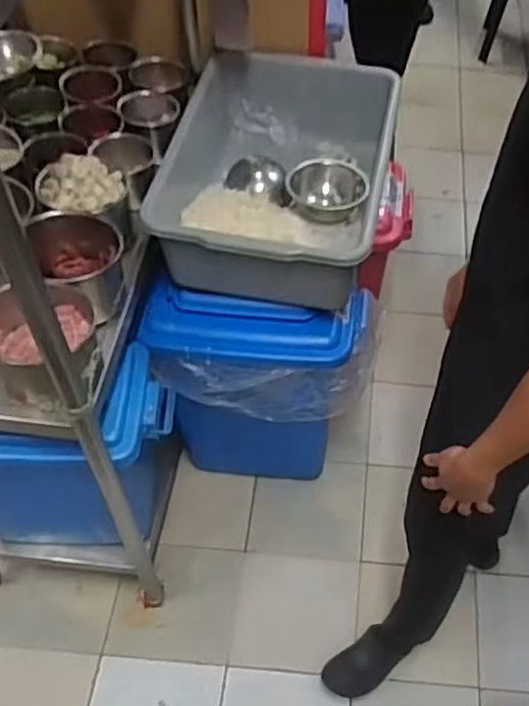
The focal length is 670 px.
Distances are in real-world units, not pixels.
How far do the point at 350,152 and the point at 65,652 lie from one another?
4.410 feet

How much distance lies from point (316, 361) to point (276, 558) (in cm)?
57.1

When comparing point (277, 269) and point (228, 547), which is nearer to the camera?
point (277, 269)

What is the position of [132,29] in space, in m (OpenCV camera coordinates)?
(-0.273, -0.660, 1.685)

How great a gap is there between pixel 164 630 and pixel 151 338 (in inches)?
27.49

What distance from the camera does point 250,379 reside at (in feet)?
4.75

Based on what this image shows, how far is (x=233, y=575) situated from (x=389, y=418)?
632 mm

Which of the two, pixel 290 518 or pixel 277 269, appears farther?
pixel 290 518

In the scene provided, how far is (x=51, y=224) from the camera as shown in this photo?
121.1 centimetres

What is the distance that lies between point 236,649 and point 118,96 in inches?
48.07

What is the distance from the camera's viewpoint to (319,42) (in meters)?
1.67

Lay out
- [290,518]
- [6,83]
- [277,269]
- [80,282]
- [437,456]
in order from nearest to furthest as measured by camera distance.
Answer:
[437,456]
[80,282]
[277,269]
[6,83]
[290,518]

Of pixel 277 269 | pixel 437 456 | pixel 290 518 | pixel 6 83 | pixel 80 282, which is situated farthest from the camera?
pixel 290 518

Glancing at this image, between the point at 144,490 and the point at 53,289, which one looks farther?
the point at 144,490

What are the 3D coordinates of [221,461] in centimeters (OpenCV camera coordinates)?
(-11.8, 30.9, 185.5)

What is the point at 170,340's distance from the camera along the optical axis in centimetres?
145.5

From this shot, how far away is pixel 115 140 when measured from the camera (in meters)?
1.41

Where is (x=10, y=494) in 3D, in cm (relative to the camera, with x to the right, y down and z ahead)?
(-55.2, 32.1, 149.6)

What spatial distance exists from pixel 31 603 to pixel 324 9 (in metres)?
1.50

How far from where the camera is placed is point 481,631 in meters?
1.49

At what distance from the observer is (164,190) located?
1398 mm

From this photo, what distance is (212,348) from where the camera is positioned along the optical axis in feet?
4.71

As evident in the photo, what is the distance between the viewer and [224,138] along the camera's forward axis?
5.706 feet
